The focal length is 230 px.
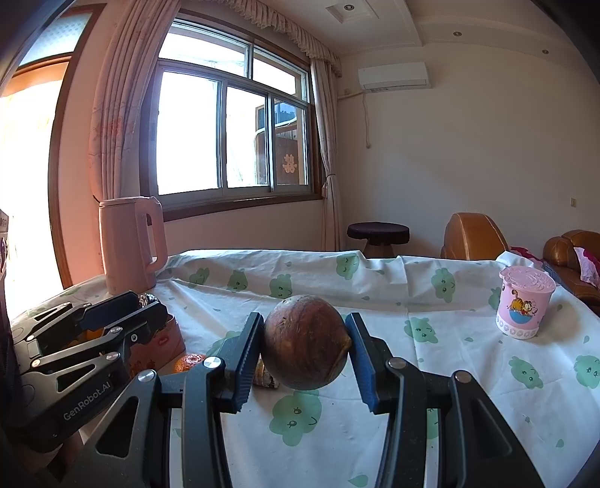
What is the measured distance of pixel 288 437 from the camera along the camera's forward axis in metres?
0.148

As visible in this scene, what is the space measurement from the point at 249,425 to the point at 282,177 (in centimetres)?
210.6

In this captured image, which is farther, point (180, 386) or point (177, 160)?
point (177, 160)

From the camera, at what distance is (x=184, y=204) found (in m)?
1.253

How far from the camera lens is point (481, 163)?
5.335 feet

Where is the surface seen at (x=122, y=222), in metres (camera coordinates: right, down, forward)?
(-0.383, -0.077, 0.376)

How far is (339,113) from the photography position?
2.305 metres

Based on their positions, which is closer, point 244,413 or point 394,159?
point 244,413

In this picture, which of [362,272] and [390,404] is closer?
[390,404]

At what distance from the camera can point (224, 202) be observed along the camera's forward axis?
143.4 centimetres

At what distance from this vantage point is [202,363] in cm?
7.3

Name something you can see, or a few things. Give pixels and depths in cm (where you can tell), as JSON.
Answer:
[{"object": "tin", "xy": [161, 344], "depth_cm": 22.4}, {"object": "larger brown round fruit", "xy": [305, 342], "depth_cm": 9.2}, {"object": "pink cup", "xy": [525, 306]}, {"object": "orange", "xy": [189, 362]}]

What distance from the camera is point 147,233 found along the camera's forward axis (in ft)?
1.441

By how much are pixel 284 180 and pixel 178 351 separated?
2028 mm

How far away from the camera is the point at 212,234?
1400mm

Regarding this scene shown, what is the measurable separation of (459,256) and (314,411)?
1345 millimetres

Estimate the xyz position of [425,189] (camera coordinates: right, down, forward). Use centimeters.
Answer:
(126.7, -70.8, 205.0)

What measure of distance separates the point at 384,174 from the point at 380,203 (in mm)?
319
